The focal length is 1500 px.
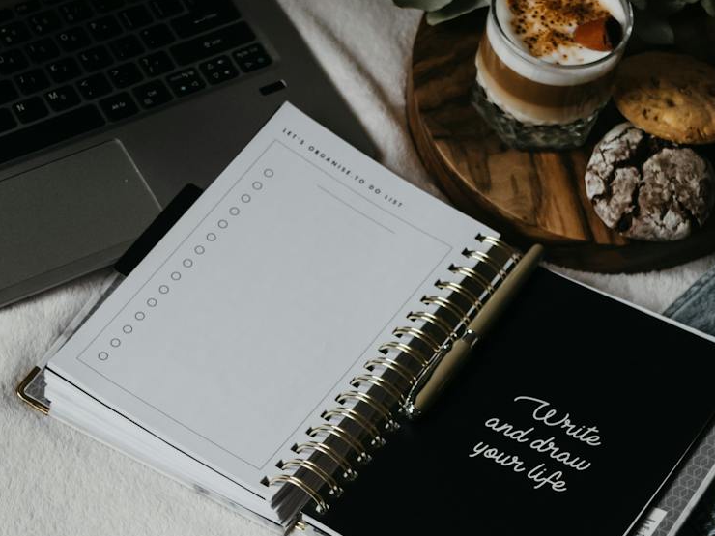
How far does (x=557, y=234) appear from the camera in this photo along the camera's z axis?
2.96 ft

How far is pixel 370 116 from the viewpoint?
38.2 inches

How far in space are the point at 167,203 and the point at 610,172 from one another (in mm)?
267

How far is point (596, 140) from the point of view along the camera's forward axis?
94cm

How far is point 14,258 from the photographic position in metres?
0.88

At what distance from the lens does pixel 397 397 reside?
2.77ft

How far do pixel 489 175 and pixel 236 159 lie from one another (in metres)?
0.16

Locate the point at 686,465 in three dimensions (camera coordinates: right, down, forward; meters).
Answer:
(0.19, 0.11, 0.85)

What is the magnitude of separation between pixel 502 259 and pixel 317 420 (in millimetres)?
153

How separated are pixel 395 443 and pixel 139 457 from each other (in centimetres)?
15

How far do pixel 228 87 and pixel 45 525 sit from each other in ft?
0.97

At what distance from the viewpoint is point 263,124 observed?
0.94 m

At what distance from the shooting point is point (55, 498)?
33.0 inches

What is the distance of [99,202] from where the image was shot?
907mm

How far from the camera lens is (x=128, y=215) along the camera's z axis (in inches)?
35.6

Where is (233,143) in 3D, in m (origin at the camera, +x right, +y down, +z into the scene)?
(-0.08, -0.08, 0.93)

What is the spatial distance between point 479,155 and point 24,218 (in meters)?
0.28

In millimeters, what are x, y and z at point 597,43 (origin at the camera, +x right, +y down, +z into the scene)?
(140, -131, 880)
